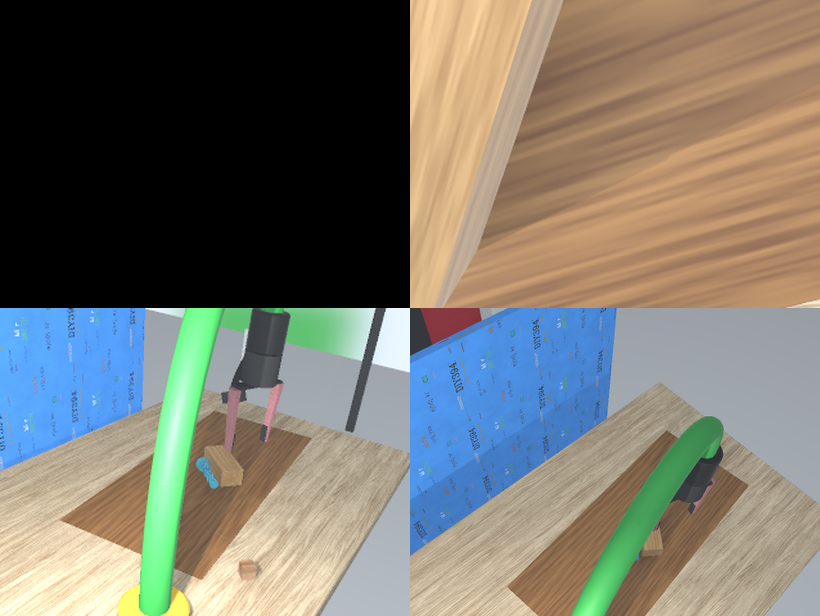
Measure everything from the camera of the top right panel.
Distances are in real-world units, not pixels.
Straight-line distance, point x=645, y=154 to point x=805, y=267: 2.6 in.
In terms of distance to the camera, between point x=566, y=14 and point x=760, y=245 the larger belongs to point x=760, y=245.
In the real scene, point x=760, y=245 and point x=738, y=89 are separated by 2.1 in, point to point.
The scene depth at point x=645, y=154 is 5.3 in.
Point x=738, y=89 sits 4.7 in from the camera.
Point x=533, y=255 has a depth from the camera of 6.2 in.
